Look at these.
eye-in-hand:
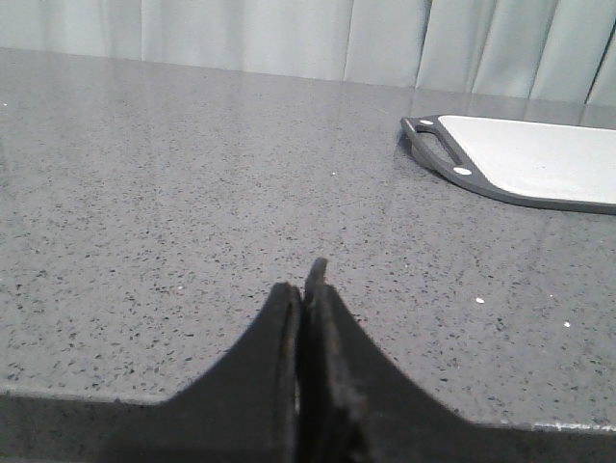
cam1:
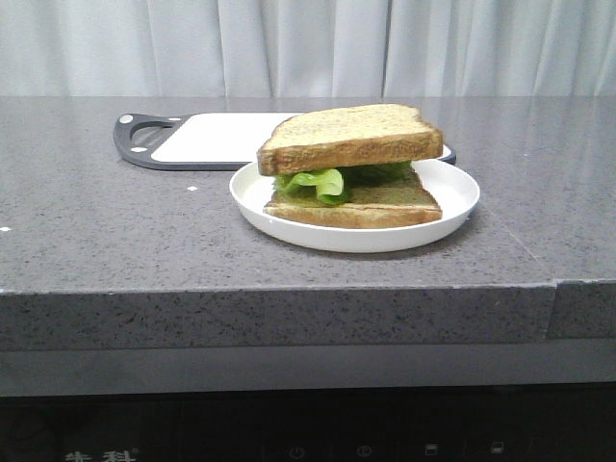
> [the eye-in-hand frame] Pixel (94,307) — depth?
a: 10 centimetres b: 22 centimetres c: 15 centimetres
b: 22 centimetres
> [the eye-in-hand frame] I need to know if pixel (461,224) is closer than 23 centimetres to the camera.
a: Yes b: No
b: No
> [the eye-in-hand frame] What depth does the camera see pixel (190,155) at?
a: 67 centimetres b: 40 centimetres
b: 40 centimetres
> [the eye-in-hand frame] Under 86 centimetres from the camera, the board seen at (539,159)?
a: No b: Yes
b: Yes
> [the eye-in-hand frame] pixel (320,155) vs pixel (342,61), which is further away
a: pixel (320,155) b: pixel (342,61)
b: pixel (342,61)
